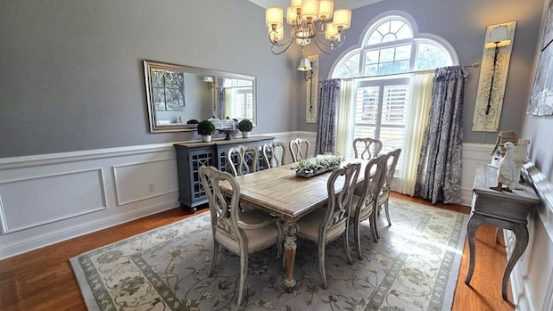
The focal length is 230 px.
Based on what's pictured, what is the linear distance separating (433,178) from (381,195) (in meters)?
1.56

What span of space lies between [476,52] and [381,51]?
51.6 inches

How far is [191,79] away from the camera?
3.31m

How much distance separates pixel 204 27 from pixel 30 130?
236 centimetres

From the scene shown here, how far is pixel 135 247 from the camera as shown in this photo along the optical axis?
2399 mm

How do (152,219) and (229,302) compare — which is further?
(152,219)

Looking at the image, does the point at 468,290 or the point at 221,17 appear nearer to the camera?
the point at 468,290

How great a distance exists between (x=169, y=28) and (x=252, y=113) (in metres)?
1.79

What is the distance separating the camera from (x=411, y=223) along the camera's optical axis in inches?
115

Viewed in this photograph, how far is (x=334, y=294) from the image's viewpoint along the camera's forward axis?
177cm

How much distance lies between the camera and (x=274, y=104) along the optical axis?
4.67 meters

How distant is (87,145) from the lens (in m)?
2.58

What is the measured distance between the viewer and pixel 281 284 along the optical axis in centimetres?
187

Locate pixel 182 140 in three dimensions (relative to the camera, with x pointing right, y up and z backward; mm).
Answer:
(-1351, 219, -3363)

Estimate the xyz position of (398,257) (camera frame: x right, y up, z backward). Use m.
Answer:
(1.17, -0.98, -2.25)

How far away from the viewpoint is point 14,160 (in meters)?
2.16

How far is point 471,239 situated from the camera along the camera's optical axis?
181cm

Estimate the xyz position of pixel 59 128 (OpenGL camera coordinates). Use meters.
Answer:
(-2.20, 0.27, -2.37)

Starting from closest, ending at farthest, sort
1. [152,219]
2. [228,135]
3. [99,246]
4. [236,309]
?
[236,309], [99,246], [152,219], [228,135]

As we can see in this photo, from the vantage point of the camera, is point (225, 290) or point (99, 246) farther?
point (99, 246)

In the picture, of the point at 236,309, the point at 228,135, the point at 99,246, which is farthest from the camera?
the point at 228,135

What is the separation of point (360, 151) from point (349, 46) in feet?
6.29

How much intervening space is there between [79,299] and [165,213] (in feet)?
4.93
